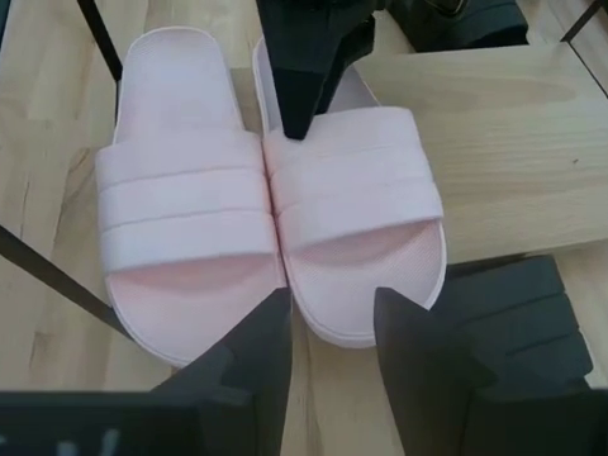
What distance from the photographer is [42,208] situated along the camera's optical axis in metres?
0.318

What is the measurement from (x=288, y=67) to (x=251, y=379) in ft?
0.533

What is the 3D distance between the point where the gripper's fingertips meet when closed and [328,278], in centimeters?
9.6

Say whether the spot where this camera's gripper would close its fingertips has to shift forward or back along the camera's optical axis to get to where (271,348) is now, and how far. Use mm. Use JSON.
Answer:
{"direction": "back", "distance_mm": 39}

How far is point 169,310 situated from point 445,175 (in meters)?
0.204

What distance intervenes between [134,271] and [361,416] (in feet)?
0.548

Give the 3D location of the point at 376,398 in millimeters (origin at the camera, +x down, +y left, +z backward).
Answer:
(111, -48, -268)

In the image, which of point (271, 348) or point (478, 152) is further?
point (478, 152)

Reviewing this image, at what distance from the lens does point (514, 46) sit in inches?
15.30

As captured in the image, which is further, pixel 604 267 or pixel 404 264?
pixel 604 267

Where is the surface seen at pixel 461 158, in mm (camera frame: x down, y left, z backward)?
(-50, -114, -299)

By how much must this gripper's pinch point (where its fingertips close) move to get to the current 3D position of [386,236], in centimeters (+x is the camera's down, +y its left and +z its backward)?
(-1.5, -3.2, -9.9)

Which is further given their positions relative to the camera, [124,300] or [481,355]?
[124,300]

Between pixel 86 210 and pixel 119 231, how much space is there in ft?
0.465

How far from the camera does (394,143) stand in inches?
8.44

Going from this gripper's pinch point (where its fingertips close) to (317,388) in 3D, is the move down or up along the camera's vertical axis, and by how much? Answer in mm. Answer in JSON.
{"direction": "down", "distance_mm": 86}

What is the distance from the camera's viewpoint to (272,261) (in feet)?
0.681

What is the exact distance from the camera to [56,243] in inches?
11.98

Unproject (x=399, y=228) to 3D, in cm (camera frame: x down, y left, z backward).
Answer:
(0.0, -4.8, -20.8)

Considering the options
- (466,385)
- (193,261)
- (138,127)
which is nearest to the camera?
(466,385)

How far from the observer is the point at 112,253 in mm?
201

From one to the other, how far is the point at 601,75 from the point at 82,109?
0.521m

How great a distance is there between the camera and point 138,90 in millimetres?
245

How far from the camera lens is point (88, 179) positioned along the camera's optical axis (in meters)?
0.333

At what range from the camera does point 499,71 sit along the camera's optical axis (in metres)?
0.348

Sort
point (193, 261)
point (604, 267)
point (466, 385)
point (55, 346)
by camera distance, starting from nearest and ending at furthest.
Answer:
1. point (466, 385)
2. point (193, 261)
3. point (55, 346)
4. point (604, 267)

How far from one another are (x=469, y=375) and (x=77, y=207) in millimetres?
330
